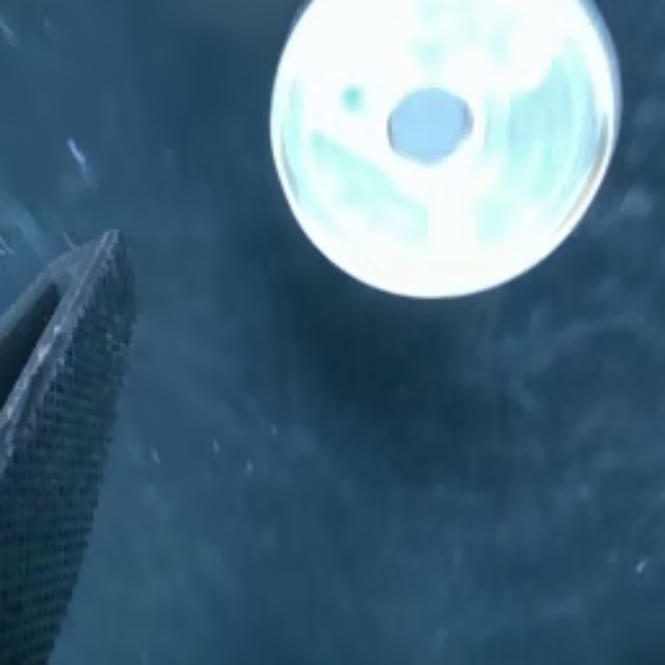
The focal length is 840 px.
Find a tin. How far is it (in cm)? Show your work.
Pixel: (444, 112)
Edge pixels: (271, 114), (617, 114)
Apparent size = 617 - 271 = 346 px
Actual size ~ 6.6 cm
Distance = focal length * actual size / apparent size = 840 * 6.6 / 346 = 16.0 cm
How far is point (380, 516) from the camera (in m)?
0.236
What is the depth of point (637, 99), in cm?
19.7
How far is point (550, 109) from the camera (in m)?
0.159
